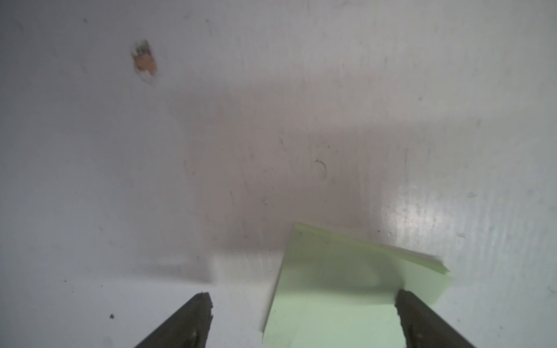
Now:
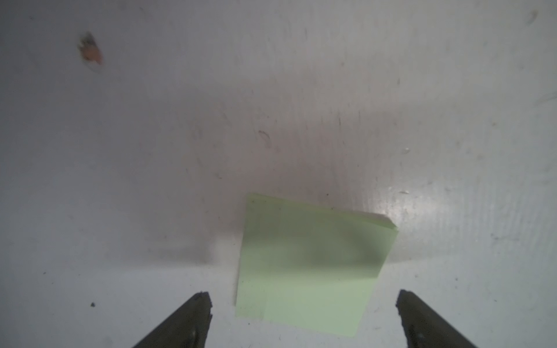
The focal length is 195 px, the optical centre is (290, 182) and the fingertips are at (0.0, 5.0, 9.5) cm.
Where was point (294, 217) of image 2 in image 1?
[340, 251]
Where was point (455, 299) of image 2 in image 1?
[496, 346]
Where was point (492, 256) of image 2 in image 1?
[544, 309]
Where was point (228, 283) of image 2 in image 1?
[258, 308]
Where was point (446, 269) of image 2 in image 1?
[492, 317]
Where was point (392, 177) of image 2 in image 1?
[452, 219]
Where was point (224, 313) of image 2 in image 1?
[248, 337]
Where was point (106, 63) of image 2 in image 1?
[159, 74]
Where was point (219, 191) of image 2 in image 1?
[263, 216]
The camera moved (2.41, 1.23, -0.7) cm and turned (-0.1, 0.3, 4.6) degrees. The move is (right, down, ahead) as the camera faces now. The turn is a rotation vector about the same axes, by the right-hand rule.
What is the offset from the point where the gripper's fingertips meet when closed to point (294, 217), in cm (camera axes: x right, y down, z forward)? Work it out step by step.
In image 1: (340, 251)
Lens distortion: small
With the camera's turn undone = (340, 251) rotated by (0.1, -0.3, -4.6) degrees = (344, 246)
Shift in x = 344 - 294 = 50 px
Pixels from centre = 344 - 290 = 54 px
Depth = (focal length × move right - pixels from centre × move ahead) / shift = (195 × 2.41 - 54 × (-0.7)) / 50 = (469.95 - (-37.8)) / 50 = 507.75 / 50 = 10.2 cm
Right of the camera = (x - centre x) × depth / focal length = (294 - 290) × 10.2 / 195 = 0.2 cm
Down from the camera = (y - centre y) × depth / focal length = (217 - 182) × 10.2 / 195 = 1.8 cm
Offset = (right, down, depth) - fingertips = (0.2, 1.8, 10.2) - (0.0, 5.0, 9.5) = (0.2, -3.2, 0.7) cm
Between the fingers? no
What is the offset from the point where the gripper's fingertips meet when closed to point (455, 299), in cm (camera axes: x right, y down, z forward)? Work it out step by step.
In image 1: (496, 346)
Lens distortion: small
With the camera's turn undone = (496, 346) rotated by (0.1, -0.3, -4.6) degrees = (506, 328)
Shift in x = 506 - 455 = 51 px
Pixels from centre = 506 - 290 = 216 px
Depth = (focal length × move right - pixels from centre × move ahead) / shift = (195 × 2.41 - 216 × (-0.7)) / 51 = (469.95 - (-151.2)) / 51 = 621.15 / 51 = 12.2 cm
Right of the camera ≈ 10.3 cm
Down from the camera ≈ 6.8 cm
Offset = (right, down, depth) - fingertips = (10.3, 6.8, 12.2) - (0.0, 5.0, 9.5) = (10.3, 1.8, 2.7) cm
Between the fingers? no
